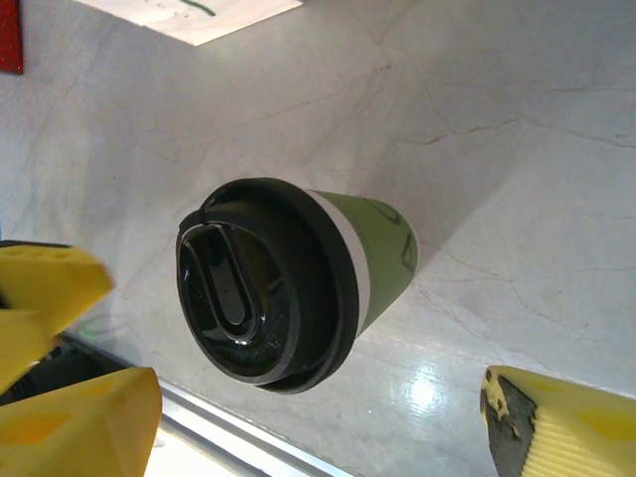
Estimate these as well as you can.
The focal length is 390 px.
Question: I'm checking: point [82, 283] further than 0.1 metres from the camera?
Answer: yes

Question: Along the viewing direction, how far away is point [243, 243] (metres)? Leave out the unit.
Answer: 0.141

Question: Say whether point [551, 43] is located less than 0.08 metres from the camera that shot this.
Answer: no

Question: Does point [82, 66] lie farther from the camera than point [239, 445]?
Answer: yes

Question: Does point [378, 355] or point [596, 282] sit farther from the camera?
Answer: point [378, 355]

Question: Give an estimate of the distance between point [243, 243] and point [378, 355]. (Unit: metres) Leave out the unit.
Answer: 0.157

